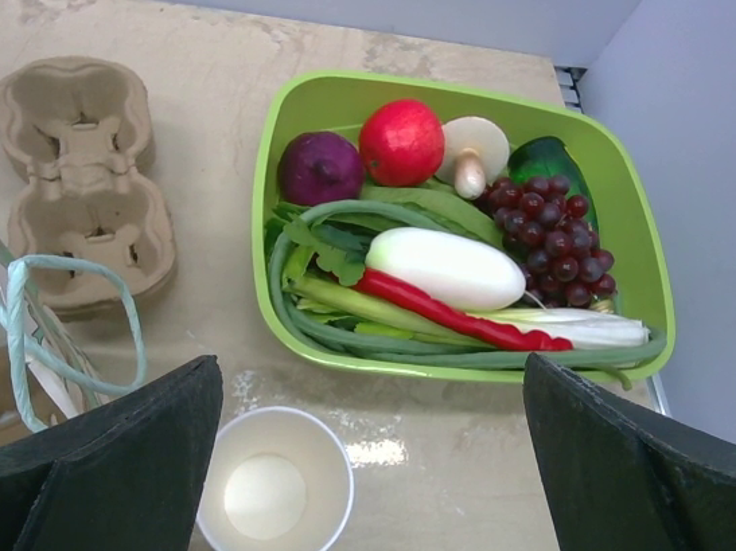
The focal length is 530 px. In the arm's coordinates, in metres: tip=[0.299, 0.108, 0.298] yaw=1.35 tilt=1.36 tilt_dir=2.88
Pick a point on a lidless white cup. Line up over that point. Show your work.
Lidless white cup: at (277, 497)
Spot straight below the gripper: (297, 494)
Offset right in the picture ≈ -0.014 m
Offset up in the picture ≈ -0.002 m
Picture right, in the arm's axes = (cos(yaw), sin(yaw)) = (cos(1.35), sin(1.35)) = (0.219, 0.976)
Picture up, in the arm's axes = (-sin(yaw), cos(yaw)) = (-0.976, 0.219)
Move = offset right × picture right + offset up × picture up = -0.014 × (0.219, 0.976) + (-0.002) × (-0.976, 0.219) = (-0.001, -0.014) m
Target = tip + move = (0.299, 0.108) + (-0.001, -0.014) = (0.298, 0.094) m
Distance to move = √((-0.001)² + (-0.014)²) = 0.014 m
Already lined up (within 0.02 m)? 0.014 < 0.02, so yes
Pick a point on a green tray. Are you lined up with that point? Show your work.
Green tray: at (319, 100)
Spot straight below the gripper: (297, 494)
Offset right in the picture ≈ -0.009 m, after correcting for the viewing angle (in raw pixels, the point is right of the landing spot)
Offset up in the picture ≈ 0.331 m
Picture right, in the arm's axes = (cos(yaw), sin(yaw)) = (cos(1.35), sin(1.35)) = (0.219, 0.976)
Picture up, in the arm's axes = (-sin(yaw), cos(yaw)) = (-0.976, 0.219)
Move = offset right × picture right + offset up × picture up = -0.009 × (0.219, 0.976) + 0.331 × (-0.976, 0.219) = (-0.325, 0.064) m
Target = tip + move = (0.299, 0.108) + (-0.325, 0.064) = (-0.026, 0.172) m
Distance to move = √((-0.325)² + 0.064²) = 0.331 m
Lined up (within 0.02 m)? 0.331 ≥ 0.02, so no
